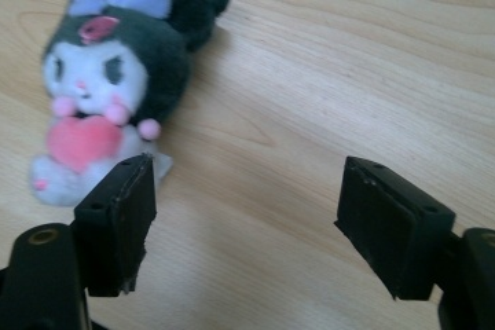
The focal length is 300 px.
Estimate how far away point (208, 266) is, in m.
0.167
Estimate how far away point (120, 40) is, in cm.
12.6
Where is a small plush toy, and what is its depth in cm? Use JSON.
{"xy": [123, 44], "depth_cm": 12.5}
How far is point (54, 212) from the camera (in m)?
0.173
